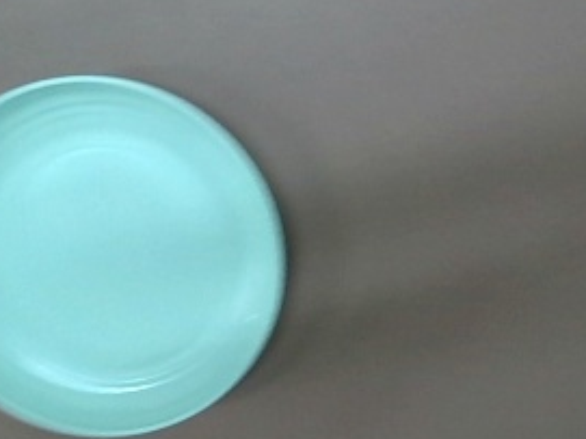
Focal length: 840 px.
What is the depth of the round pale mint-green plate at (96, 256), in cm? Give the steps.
Physical size: about 19.7 cm
Edge pixels: (95, 76), (95, 435)
Size in pixels = 435 - 76 = 359 px
Depth = focal length * physical size / size in pixels = 840 * 19.7 / 359 = 46.1 cm
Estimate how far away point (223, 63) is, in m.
0.445
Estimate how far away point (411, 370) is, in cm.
48.4
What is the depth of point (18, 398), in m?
0.463
